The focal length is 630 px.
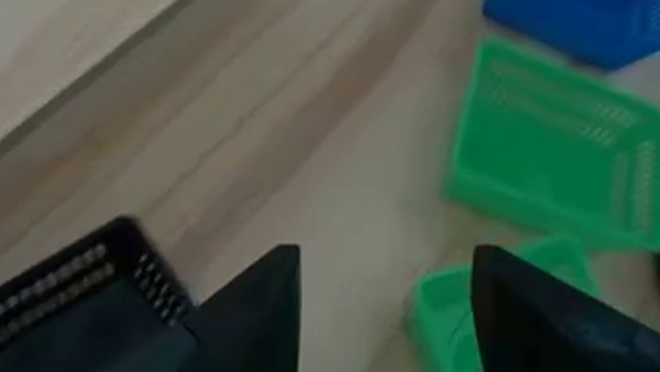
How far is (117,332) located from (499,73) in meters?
0.31

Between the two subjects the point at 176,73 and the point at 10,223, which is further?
the point at 176,73

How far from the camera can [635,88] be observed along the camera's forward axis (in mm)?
530

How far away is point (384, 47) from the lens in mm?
483

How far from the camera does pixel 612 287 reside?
450 millimetres

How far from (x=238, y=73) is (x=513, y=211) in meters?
0.21

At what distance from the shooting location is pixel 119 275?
368 mm

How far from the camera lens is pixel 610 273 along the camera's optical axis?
1.487 feet

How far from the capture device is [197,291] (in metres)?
0.38

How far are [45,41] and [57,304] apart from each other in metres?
0.16

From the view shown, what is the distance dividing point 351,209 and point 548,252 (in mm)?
128

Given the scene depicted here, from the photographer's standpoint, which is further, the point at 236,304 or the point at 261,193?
the point at 261,193

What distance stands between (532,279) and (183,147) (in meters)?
0.35

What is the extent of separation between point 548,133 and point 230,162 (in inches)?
9.70

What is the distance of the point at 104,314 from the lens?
0.36 m

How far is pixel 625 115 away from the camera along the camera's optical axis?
457 mm

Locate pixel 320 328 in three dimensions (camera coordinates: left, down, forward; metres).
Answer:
(0.006, 0.087, 0.391)

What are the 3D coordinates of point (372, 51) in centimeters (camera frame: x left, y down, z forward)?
(-3.3, -10.3, 48.0)

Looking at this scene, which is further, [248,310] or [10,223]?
[10,223]

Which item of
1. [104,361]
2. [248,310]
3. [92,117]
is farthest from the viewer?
[92,117]

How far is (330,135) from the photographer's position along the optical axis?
0.44 metres

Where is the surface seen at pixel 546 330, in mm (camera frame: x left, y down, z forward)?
(-27, 18, 77)

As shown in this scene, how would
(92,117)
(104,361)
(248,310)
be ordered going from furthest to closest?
1. (92,117)
2. (104,361)
3. (248,310)
